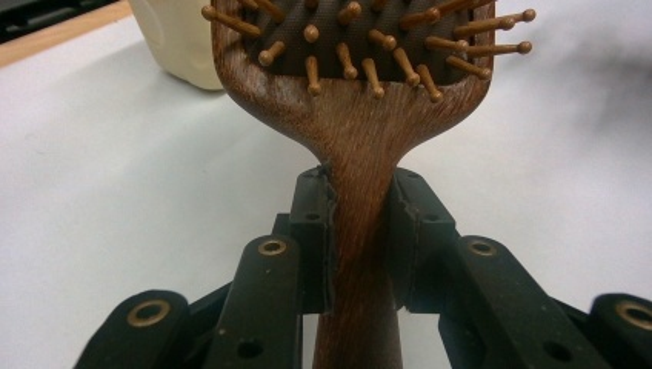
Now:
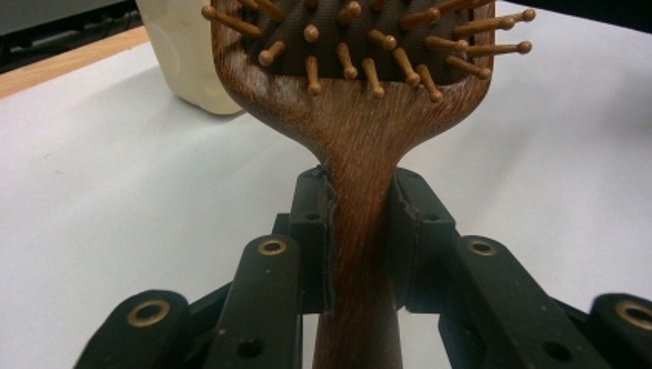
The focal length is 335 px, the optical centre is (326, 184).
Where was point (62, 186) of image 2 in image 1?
[43, 168]
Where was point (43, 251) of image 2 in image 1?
[23, 236]
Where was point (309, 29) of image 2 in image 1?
moved
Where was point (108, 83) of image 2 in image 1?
[93, 58]
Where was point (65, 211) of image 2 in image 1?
[46, 194]
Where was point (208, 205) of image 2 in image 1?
[196, 186]
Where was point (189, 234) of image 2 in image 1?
[176, 217]
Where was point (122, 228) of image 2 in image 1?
[105, 211]
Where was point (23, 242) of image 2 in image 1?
[2, 226]
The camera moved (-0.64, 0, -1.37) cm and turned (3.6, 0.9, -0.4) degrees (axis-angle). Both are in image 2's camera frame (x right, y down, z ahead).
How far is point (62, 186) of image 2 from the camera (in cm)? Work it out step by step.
In image 1: (43, 168)
Lens distortion: small
Corrected for the turn = (43, 168) rotated by (-3.6, -0.9, 0.4) degrees = (34, 187)
Parallax in x = 34 − 62 = -28 px
Pixels from centre = 34 − 326 = -292 px
Depth = (focal length × move right − pixels from centre × move ahead) ÷ parallax = (335 × (-0.64) − (-292) × (-1.37)) ÷ (-28) = (-214.4 − 400.04) ÷ (-28) = -614.44 ÷ (-28) = 21.9 cm
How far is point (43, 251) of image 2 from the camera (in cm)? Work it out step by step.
In image 1: (23, 236)
Lens distortion: small
Corrected for the turn = (23, 236) rotated by (-3.6, -0.9, 0.4) degrees = (9, 257)
Parallax in x = 9 − 43 = -34 px
Pixels from centre = 9 − 326 = -317 px
Depth = (focal length × move right − pixels from centre × move ahead) ÷ parallax = (335 × (-0.64) − (-317) × (-1.37)) ÷ (-34) = (-214.4 − 434.29) ÷ (-34) = -648.69 ÷ (-34) = 19.1 cm
